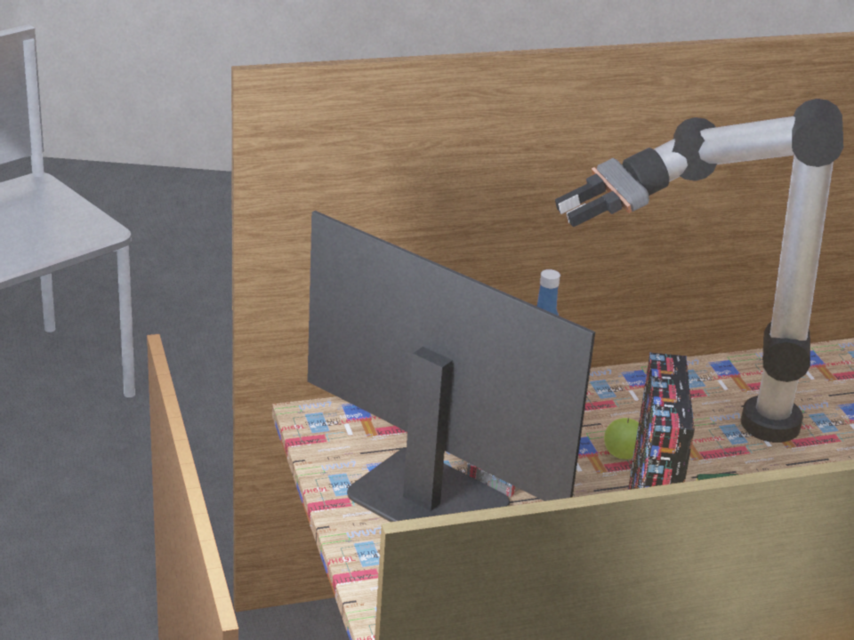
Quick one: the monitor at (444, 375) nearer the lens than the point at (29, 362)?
Yes.

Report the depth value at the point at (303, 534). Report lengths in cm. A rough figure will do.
Somewhere near 330 centimeters.

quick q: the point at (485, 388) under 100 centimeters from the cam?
No.

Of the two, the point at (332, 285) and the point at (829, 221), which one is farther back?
The point at (829, 221) is the more distant one.

